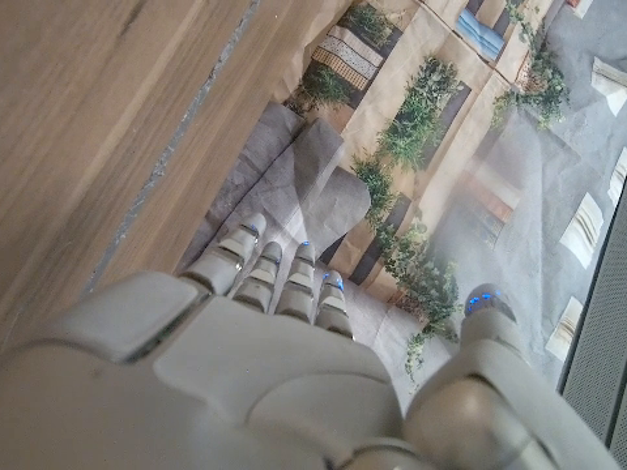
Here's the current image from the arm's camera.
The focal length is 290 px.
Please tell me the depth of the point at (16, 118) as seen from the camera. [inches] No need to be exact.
5 in
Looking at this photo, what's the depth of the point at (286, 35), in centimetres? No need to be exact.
47 cm
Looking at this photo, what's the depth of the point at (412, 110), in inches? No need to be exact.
24 in
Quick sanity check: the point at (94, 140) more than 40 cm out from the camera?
no
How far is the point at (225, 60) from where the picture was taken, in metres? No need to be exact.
0.30 m
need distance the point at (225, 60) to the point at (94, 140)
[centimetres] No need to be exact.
17 cm
